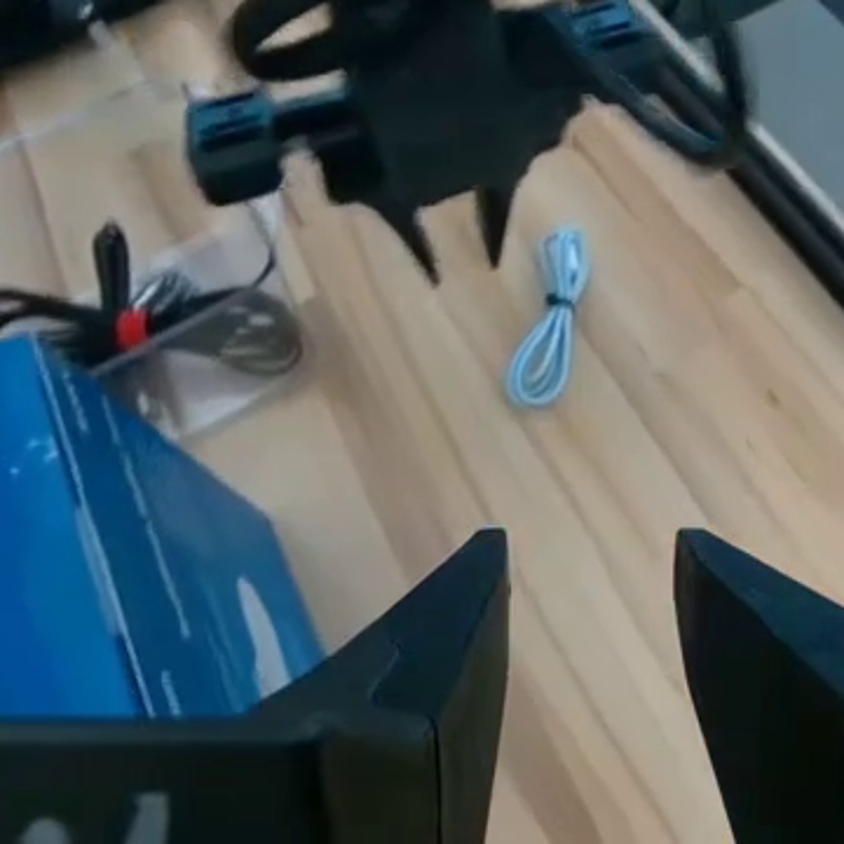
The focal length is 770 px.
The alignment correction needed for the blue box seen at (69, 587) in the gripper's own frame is 12.5 cm to the left and 4.7 cm down.
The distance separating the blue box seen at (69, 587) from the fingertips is 15.0 cm.
